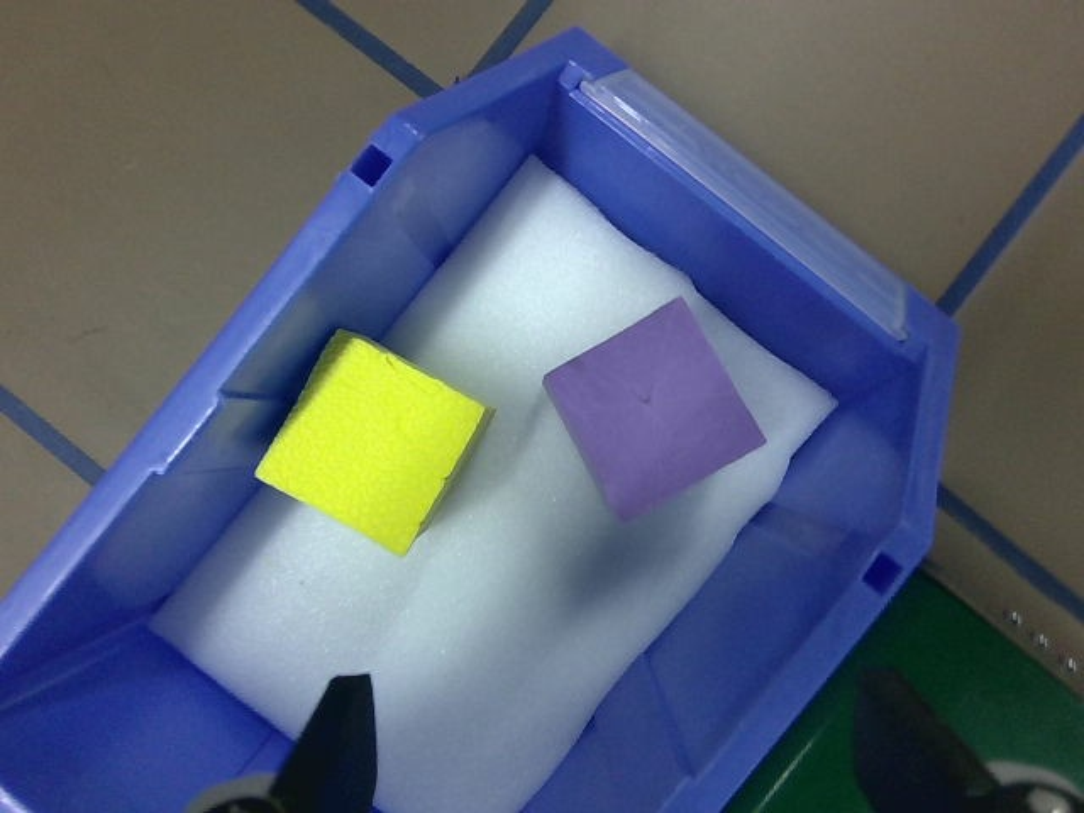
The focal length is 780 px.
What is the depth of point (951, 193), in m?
0.37
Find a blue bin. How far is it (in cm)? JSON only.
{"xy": [114, 724], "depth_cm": 28.0}
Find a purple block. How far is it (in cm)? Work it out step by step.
Position in the image: (652, 410)
Edge pixels: (610, 337), (693, 483)
Size in pixels = sqrt((693 - 610)**2 + (483 - 337)**2) = 168 px
Actual size ~ 6.0 cm
Distance from the camera = focal length * actual size / size in pixels = 780 * 6.0 / 168 = 27.9 cm
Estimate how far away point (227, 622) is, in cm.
33.3
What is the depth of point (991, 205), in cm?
36.9
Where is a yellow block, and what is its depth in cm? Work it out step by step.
Position in the image: (370, 447)
Edge pixels: (299, 401), (448, 485)
Size in pixels = sqrt((448 - 299)**2 + (485 - 401)**2) = 171 px
Actual size ~ 6.0 cm
Distance from the camera = focal length * actual size / size in pixels = 780 * 6.0 / 171 = 27.4 cm
